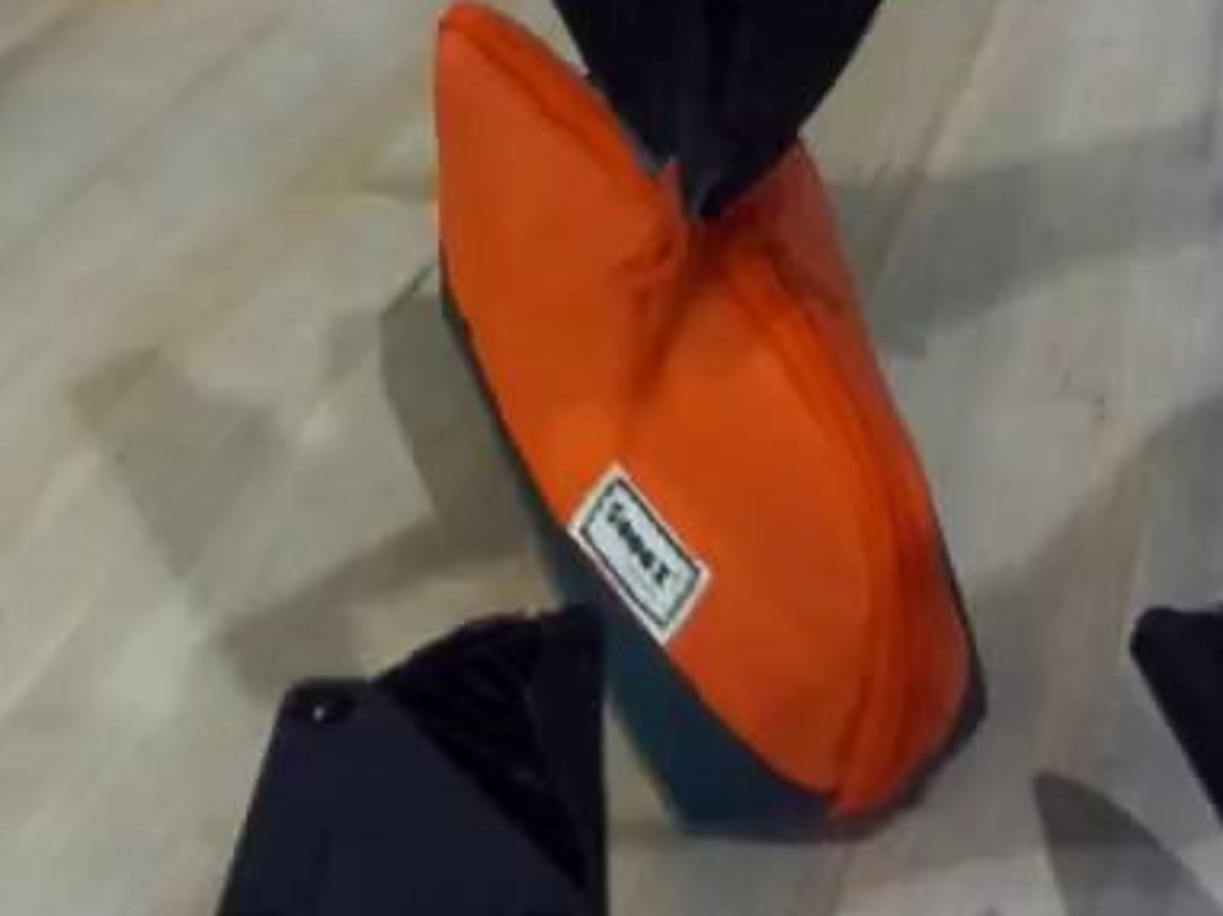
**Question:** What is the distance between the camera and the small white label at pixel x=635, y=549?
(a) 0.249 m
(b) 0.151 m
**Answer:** (a)

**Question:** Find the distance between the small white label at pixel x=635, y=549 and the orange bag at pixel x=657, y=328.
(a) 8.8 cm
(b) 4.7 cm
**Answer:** (b)

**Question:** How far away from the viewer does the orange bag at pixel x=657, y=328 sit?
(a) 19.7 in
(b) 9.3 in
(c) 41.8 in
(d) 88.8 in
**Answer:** (b)

